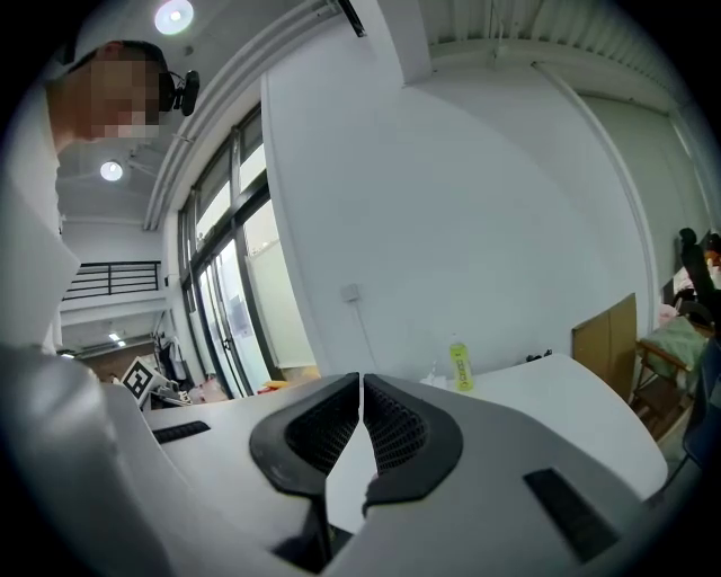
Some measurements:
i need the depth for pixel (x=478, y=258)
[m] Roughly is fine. 0.66 meters.
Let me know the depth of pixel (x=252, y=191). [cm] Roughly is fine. 144 centimeters.
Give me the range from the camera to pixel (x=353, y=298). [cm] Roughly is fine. 88 centimeters.
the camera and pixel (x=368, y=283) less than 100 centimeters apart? Yes.
